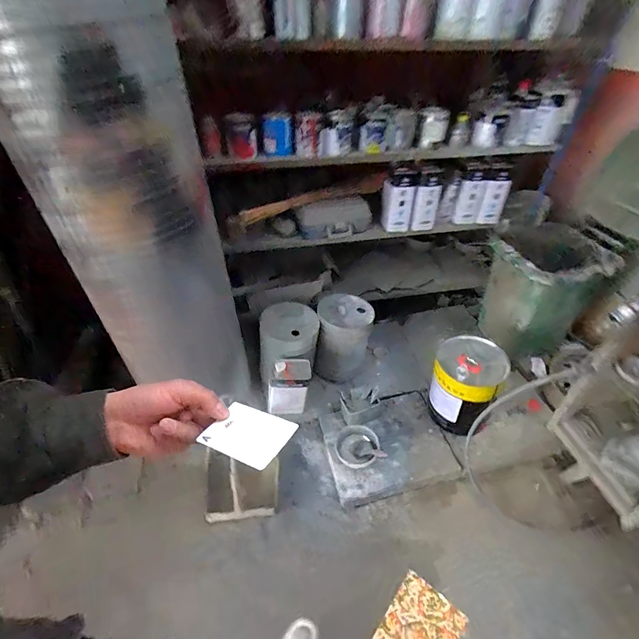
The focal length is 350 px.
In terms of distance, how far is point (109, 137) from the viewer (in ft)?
2.570

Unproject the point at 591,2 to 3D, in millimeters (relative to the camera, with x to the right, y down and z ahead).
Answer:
(878, -1025, 1141)

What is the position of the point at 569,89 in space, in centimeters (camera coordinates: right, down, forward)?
(91.1, -83.9, 128.5)

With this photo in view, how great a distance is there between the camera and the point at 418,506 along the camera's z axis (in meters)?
1.364

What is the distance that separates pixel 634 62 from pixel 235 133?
1.425m

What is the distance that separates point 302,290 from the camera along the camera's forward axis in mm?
1800

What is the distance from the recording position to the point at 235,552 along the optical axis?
1.237 metres

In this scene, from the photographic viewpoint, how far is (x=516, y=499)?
4.267ft

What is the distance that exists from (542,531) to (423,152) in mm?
1469

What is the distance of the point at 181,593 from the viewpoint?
1154 mm

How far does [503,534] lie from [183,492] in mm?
1188

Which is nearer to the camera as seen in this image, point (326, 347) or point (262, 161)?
point (262, 161)

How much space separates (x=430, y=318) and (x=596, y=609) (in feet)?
4.521

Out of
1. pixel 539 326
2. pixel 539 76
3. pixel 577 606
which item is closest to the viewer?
pixel 577 606

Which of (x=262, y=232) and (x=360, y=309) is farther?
(x=360, y=309)

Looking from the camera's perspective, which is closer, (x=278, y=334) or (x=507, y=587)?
(x=507, y=587)

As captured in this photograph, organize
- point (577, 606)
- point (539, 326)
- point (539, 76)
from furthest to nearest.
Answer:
point (539, 326) > point (539, 76) > point (577, 606)

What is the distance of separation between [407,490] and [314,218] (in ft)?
3.886

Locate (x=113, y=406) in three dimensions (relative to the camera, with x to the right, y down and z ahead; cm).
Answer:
(-19.7, 8.3, 33.8)

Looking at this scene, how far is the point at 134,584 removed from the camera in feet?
3.862

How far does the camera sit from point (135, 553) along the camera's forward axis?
1246mm

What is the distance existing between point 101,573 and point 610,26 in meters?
2.523

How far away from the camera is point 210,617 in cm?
112.5
